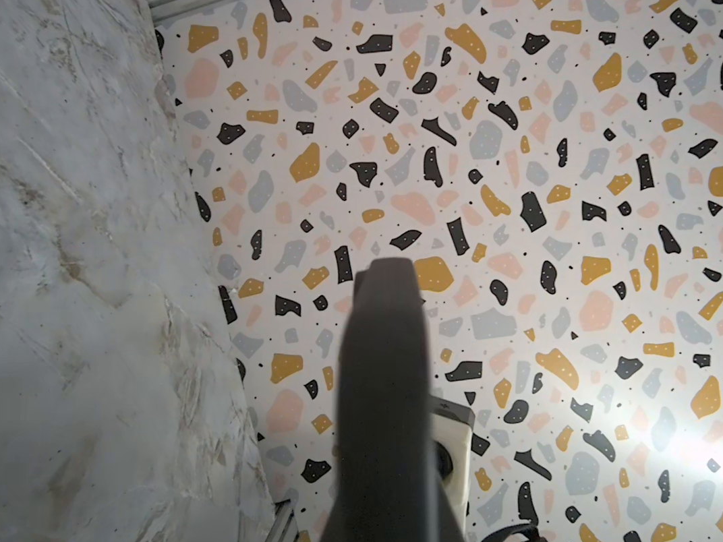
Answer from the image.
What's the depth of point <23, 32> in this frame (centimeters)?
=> 38.2cm
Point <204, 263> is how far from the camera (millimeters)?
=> 615mm
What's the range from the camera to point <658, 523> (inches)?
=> 26.8in
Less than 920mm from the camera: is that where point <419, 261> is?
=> yep
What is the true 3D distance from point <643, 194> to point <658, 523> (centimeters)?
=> 46.8cm
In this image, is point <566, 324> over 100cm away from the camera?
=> nope
